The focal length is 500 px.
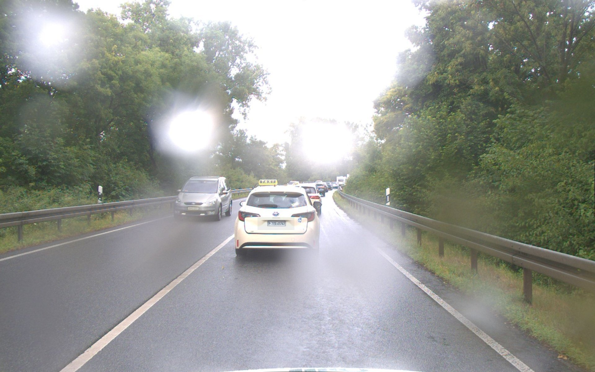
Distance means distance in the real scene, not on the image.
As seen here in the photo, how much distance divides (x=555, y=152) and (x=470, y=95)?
11270mm

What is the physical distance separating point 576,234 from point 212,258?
22.0 ft

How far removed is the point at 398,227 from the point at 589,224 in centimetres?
897

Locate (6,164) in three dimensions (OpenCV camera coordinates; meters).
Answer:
(-11.36, -0.69, 19.20)

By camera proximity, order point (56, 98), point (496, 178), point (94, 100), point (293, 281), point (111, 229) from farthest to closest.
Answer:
point (56, 98) → point (94, 100) → point (111, 229) → point (496, 178) → point (293, 281)

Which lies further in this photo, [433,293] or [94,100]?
[94,100]

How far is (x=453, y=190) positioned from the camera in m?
14.7

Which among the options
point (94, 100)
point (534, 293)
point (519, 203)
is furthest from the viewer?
point (94, 100)

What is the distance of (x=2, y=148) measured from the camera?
19324 mm

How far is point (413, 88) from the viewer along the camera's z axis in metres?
21.5

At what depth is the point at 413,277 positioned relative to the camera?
8.29 m

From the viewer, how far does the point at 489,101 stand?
63.6 ft

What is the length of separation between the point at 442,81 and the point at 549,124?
856 cm

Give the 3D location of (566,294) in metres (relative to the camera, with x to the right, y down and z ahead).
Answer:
(4.06, 1.63, 7.69)

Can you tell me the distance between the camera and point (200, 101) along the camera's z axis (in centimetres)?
3785

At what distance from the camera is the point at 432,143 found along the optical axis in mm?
17793

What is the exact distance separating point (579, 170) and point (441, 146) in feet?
34.0

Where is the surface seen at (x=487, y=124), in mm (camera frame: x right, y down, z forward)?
(6424, -1946, 17385)

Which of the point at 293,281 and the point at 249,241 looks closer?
the point at 293,281

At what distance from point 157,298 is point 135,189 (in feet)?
68.1

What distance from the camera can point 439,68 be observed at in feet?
65.8

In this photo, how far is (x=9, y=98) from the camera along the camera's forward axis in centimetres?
2011

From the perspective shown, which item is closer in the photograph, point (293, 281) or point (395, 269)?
point (293, 281)
